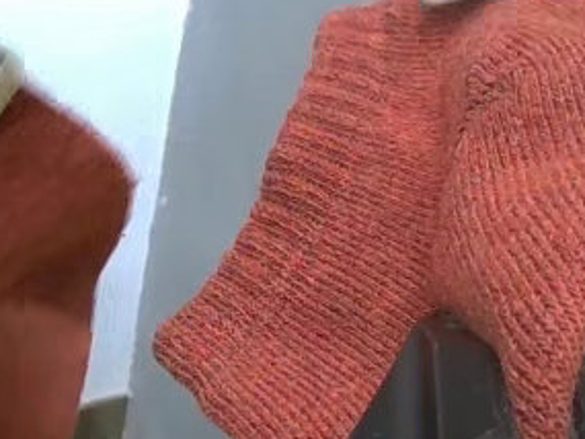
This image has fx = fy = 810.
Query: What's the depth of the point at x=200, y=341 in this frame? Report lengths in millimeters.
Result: 117 mm
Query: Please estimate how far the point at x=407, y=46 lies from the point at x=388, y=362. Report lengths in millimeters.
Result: 50 mm
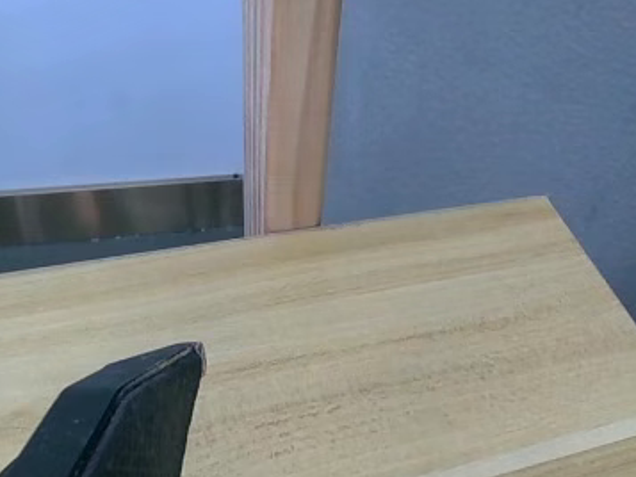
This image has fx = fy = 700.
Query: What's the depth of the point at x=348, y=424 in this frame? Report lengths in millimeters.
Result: 199 mm
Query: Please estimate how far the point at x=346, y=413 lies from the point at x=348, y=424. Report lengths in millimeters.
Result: 4 mm
